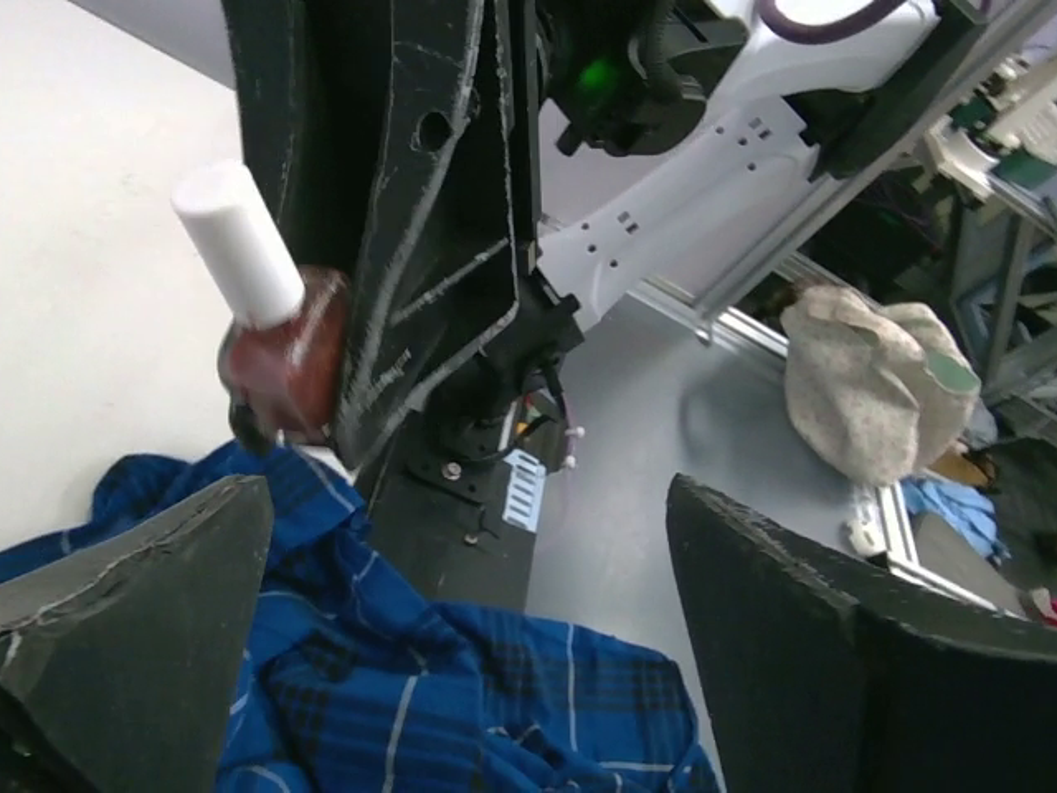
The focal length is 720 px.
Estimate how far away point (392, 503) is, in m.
0.522
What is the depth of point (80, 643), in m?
0.079
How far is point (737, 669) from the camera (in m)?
0.110
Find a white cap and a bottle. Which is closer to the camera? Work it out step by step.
White cap: pixel (218, 202), depth ≈ 13.3 cm
Bottle: pixel (281, 347), depth ≈ 15.6 cm
Compare the depths: 13.3 < 15.6
Answer: white cap
